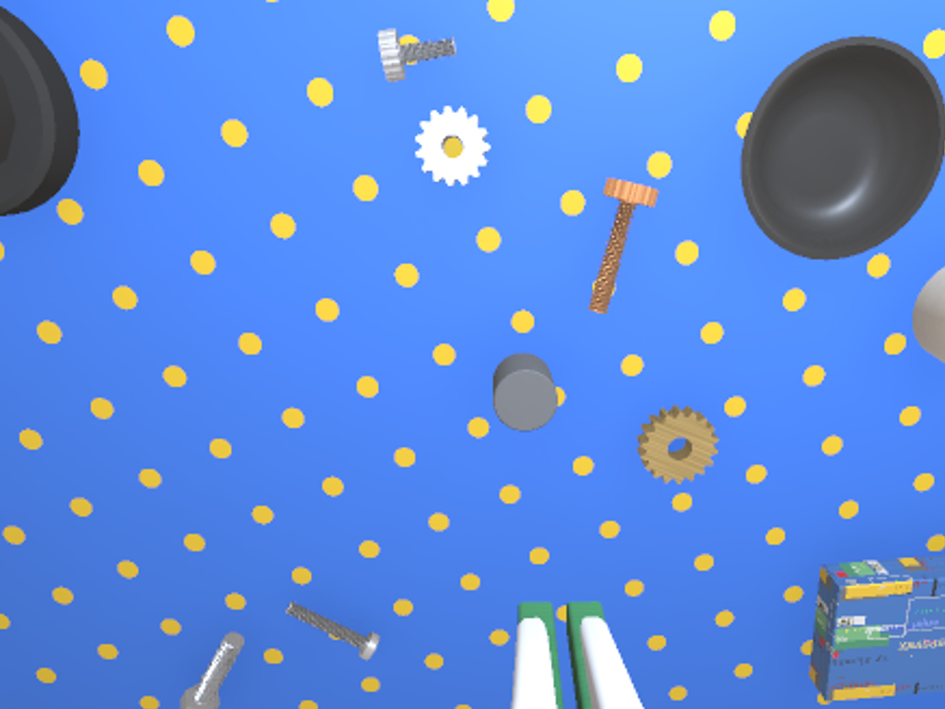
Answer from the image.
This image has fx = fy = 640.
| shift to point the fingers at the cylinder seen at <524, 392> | left 0.4 cm and up 0.4 cm |
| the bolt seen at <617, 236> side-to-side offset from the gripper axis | right 3.8 cm |
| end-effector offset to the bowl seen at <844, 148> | right 14.3 cm, up 11.2 cm and forward 19.4 cm |
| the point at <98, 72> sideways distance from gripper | left 18.9 cm |
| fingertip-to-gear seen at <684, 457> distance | 21.1 cm |
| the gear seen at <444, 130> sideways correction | left 3.9 cm |
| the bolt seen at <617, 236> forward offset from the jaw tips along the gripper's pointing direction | 18.1 cm |
